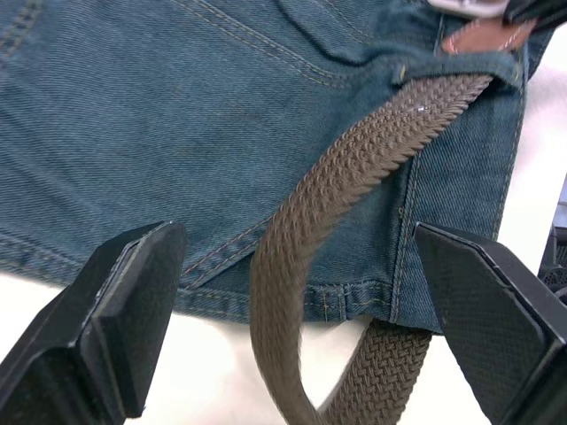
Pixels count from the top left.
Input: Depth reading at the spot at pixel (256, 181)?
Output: About 177 mm
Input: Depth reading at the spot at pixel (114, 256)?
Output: About 70 mm
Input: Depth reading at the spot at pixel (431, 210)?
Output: About 154 mm
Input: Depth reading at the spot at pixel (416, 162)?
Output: About 155 mm
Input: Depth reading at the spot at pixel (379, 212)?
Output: About 166 mm
